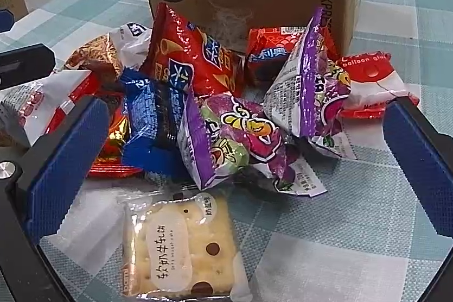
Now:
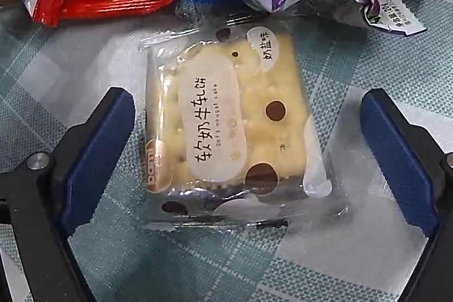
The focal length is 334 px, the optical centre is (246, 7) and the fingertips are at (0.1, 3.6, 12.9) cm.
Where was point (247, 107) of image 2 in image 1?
[194, 246]
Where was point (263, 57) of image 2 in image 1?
[205, 213]
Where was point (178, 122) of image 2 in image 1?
[145, 253]
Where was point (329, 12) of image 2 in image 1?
[255, 182]
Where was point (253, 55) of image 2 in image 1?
[198, 212]
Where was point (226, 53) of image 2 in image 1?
[180, 210]
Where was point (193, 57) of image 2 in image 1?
[157, 212]
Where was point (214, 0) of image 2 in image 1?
[172, 173]
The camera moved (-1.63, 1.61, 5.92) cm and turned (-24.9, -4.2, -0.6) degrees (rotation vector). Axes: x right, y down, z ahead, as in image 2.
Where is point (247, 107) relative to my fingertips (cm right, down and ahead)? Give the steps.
Same point in image 1: (194, 246)
Lens distortion: too large to triangulate
Depth by eye ≈ 11.2 cm
Right of the camera ≈ 0.1 cm
Down from the camera ≈ 3.5 cm
From the fingertips = (right, down, depth) - fingertips = (0.1, 3.5, 11.2) - (0.1, 3.6, 12.9) = (0.0, -0.1, -1.7) cm
Between the fingers? yes
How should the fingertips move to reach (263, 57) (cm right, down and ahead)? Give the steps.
Same point in image 1: (205, 213)
Lens distortion: too large to triangulate
Depth by eye ≈ 12.5 cm
Right of the camera = (x - centre x) × depth / focal length = (263 - 246) × 12.5 / 334 = 0.6 cm
Down from the camera = (y - centre y) × depth / focal length = (57 - 7) × 12.5 / 334 = 1.9 cm
From the fingertips = (right, down, depth) - fingertips = (0.6, 1.9, 12.5) - (0.1, 3.6, 12.9) = (0.5, -1.7, -0.4) cm
Between the fingers? no
